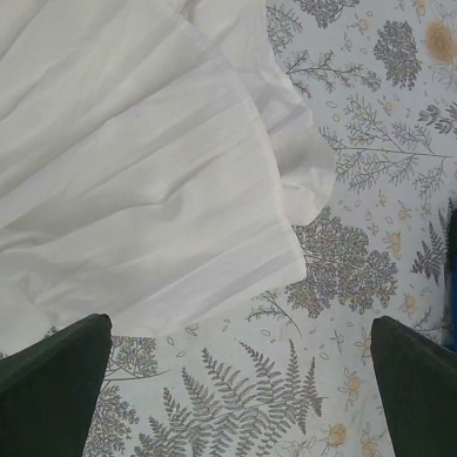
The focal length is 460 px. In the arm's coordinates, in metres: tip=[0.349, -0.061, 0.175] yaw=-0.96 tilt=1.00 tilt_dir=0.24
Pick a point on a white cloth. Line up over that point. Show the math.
White cloth: pixel (75, 165)
Spot straight below the gripper: (132, 302)
Gap right in the image ≈ -0.030 m
Gap up in the image ≈ 0.077 m
Image right, in the arm's axes = (cos(yaw), sin(yaw)) = (cos(-0.96), sin(-0.96)) = (0.574, -0.819)
Image up, in the arm's axes = (-sin(yaw), cos(yaw)) = (0.819, 0.574)
Move = gap right · image right + gap up · image up = -0.030 · (0.574, -0.819) + 0.077 · (0.819, 0.574) = (0.046, 0.069) m
Goal = tip + move = (0.349, -0.061) + (0.046, 0.069) = (0.395, 0.008) m
Length of the move = √(0.046² + 0.069²) = 0.083 m
Lined up before moving (within 0.02 m)? 0.083 ≥ 0.02, so no
